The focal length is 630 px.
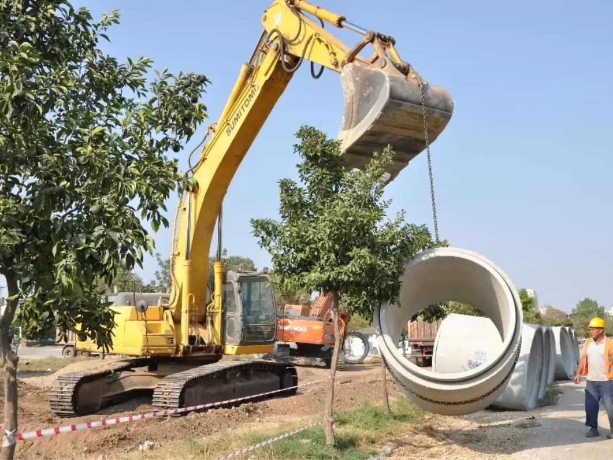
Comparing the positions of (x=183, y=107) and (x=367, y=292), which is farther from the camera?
(x=367, y=292)

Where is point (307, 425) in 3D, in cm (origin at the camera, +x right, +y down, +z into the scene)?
(2, 295, 959)

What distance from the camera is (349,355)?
33.2m

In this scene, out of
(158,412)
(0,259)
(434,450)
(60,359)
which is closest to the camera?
(0,259)

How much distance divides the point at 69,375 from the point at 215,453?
18.7ft

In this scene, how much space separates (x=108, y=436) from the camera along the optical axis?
9.04m

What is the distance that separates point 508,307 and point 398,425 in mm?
2780

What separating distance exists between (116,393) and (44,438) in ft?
11.4

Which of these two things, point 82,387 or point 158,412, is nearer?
point 158,412

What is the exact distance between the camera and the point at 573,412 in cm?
1170

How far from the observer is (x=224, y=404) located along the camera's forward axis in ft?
41.2

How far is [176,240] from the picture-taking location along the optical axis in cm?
1194

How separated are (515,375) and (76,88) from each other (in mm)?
9400

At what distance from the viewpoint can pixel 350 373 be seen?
22678mm

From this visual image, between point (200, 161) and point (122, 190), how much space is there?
759cm

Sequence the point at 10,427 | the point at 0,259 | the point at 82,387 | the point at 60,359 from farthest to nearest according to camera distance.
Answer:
the point at 60,359
the point at 82,387
the point at 10,427
the point at 0,259

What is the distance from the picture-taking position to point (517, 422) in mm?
10626

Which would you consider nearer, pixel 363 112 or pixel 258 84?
pixel 363 112

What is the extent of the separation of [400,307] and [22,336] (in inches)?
203

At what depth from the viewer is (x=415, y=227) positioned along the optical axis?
28.2 feet

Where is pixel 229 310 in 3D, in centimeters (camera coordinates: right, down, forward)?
(-149, 155, 1225)

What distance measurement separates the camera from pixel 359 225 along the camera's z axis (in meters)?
7.95

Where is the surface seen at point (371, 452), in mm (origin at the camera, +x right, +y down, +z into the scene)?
(813, 2764, 7885)
